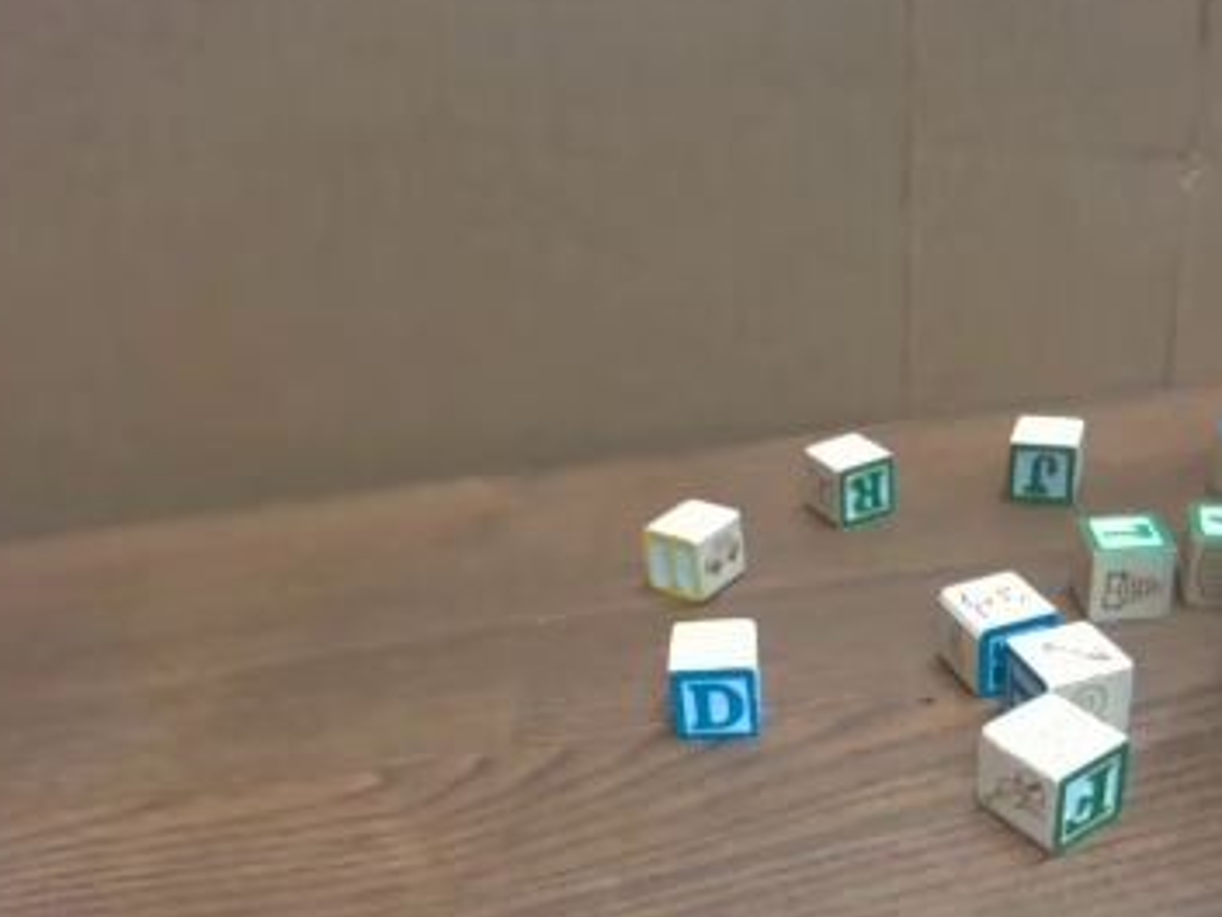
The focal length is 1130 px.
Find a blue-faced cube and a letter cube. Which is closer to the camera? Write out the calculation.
Blue-faced cube: pixel (713, 647), depth ≈ 38.6 cm
Letter cube: pixel (1050, 752), depth ≈ 32.5 cm
Compare the depths: 32.5 < 38.6
Answer: letter cube
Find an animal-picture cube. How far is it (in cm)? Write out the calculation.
Position in the image: (852, 463)
Edges: (807, 491), (894, 469)
Size in pixels = √((894 − 807)² + (491 − 469)²) = 90 px
True size ≈ 4.1 cm
Distance from the camera = focal length × true size ÷ size in pixels = 1130 × 4.1 ÷ 90 = 51.5 cm
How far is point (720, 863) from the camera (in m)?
0.340
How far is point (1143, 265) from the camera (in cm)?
59.5
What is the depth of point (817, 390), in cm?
62.4
